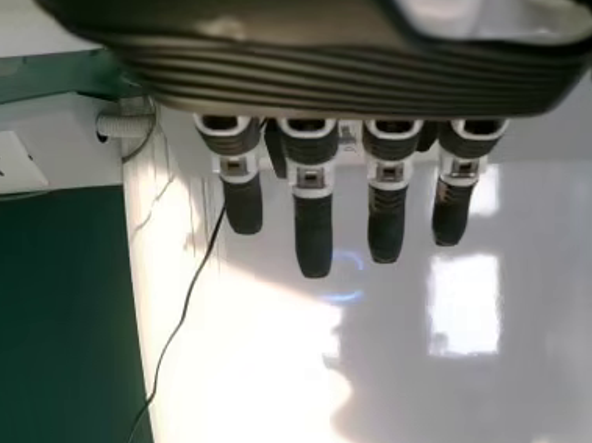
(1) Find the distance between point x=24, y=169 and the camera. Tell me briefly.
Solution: The z-distance from the camera to point x=24, y=169 is 62.5cm.
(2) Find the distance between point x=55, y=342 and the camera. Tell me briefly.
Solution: The z-distance from the camera to point x=55, y=342 is 68.5cm.
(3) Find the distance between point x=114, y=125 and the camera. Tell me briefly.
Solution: The z-distance from the camera to point x=114, y=125 is 60.1cm.
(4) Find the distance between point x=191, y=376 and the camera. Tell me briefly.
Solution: The z-distance from the camera to point x=191, y=376 is 63.7cm.
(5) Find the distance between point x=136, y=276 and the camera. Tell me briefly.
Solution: The z-distance from the camera to point x=136, y=276 is 64.5cm.
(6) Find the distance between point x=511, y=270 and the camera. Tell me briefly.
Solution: The z-distance from the camera to point x=511, y=270 is 54.7cm.
